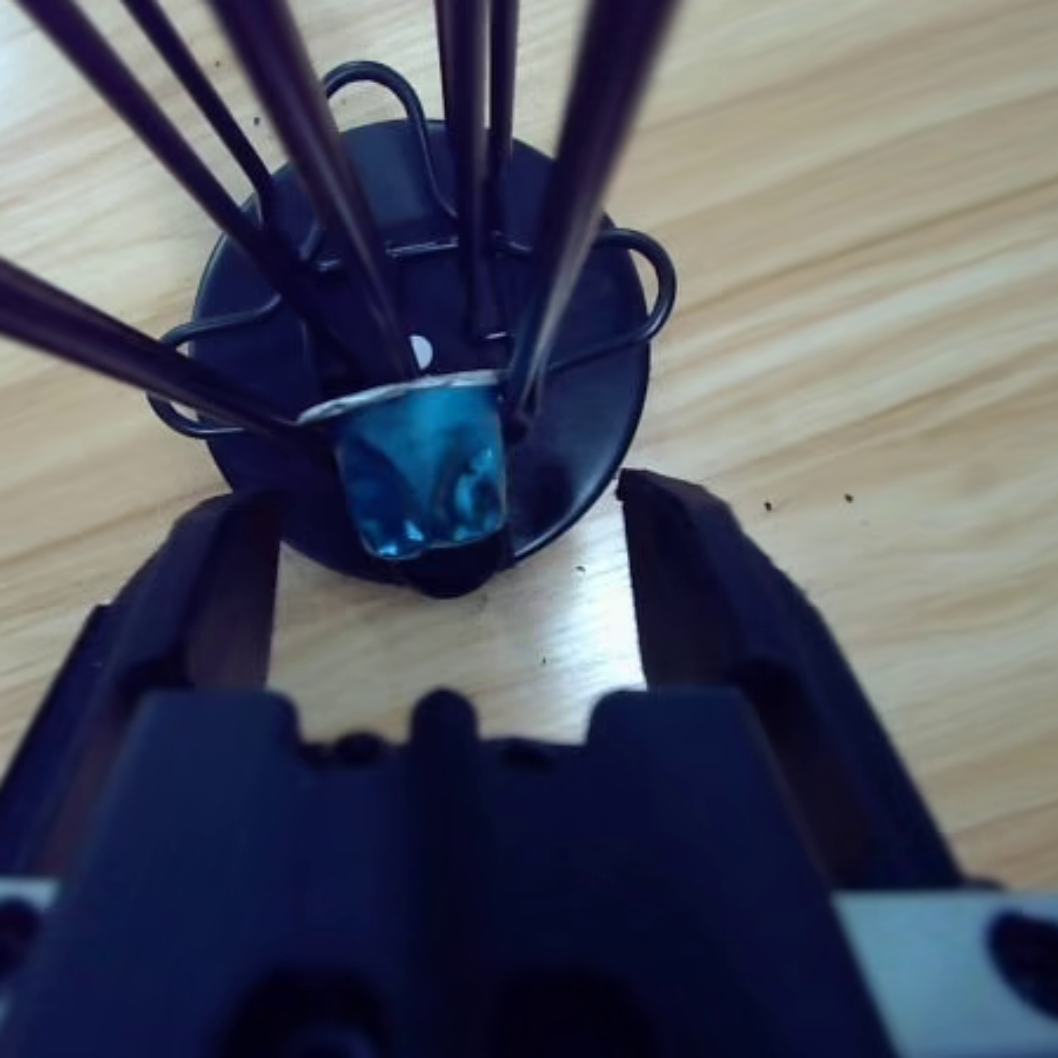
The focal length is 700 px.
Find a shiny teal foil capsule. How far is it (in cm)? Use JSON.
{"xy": [417, 445], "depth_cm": 12.6}
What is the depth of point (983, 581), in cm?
17.1
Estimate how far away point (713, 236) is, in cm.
17.3
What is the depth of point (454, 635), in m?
0.179
